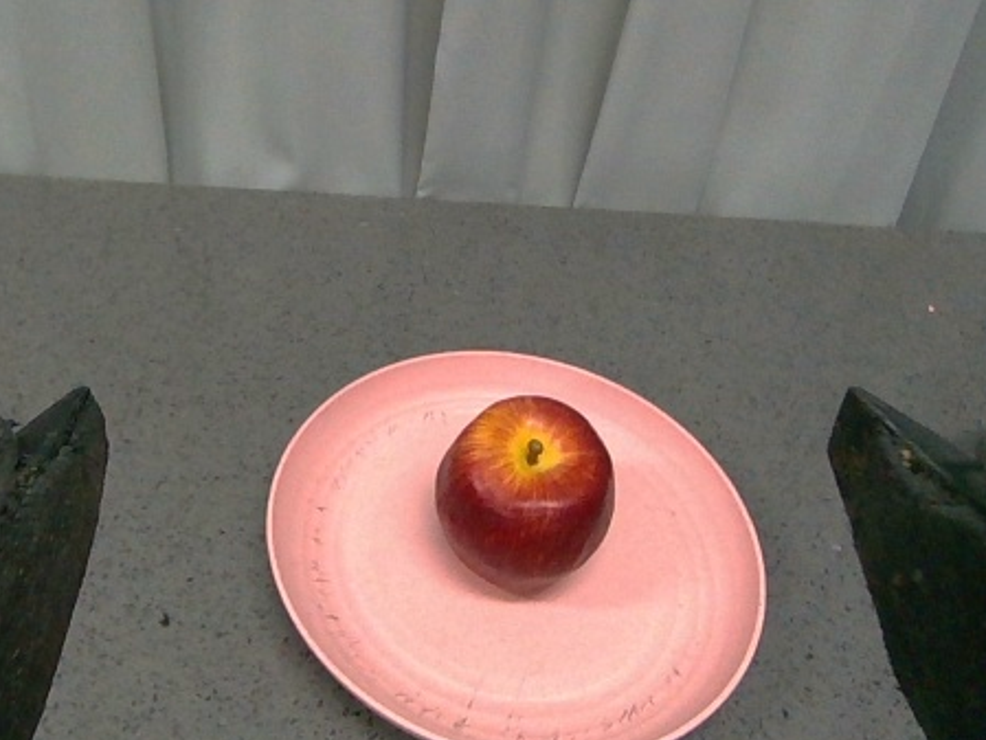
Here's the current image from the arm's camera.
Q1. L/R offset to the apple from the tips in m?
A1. Right by 0.053 m.

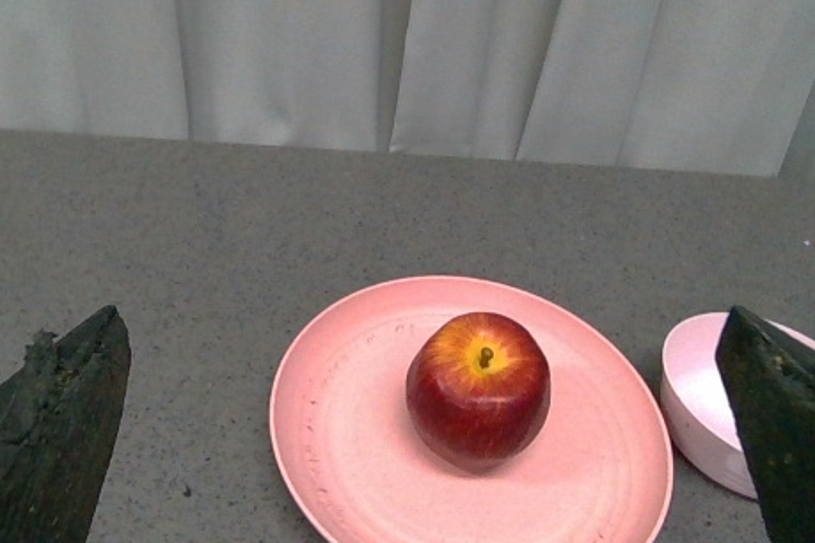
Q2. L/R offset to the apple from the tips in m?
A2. Right by 0.058 m.

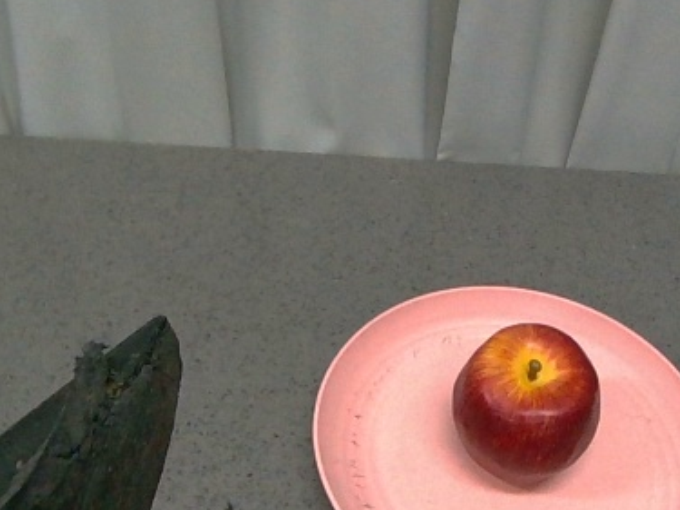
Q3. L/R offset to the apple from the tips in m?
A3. Right by 0.054 m.

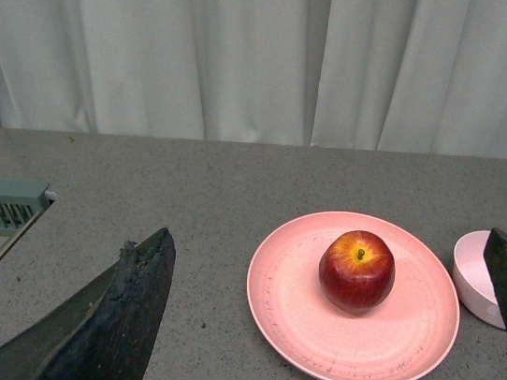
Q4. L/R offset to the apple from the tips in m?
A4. Right by 0.056 m.

